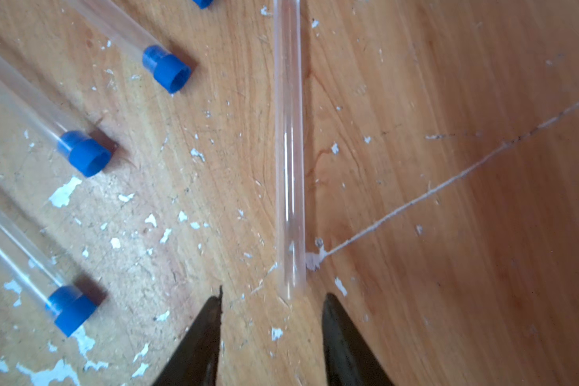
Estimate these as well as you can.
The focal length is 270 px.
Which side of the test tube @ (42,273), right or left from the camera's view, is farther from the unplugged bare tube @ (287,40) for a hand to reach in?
left
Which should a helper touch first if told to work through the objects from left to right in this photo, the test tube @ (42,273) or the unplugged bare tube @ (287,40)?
the test tube
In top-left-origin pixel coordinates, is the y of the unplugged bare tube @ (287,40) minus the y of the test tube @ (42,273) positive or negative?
negative
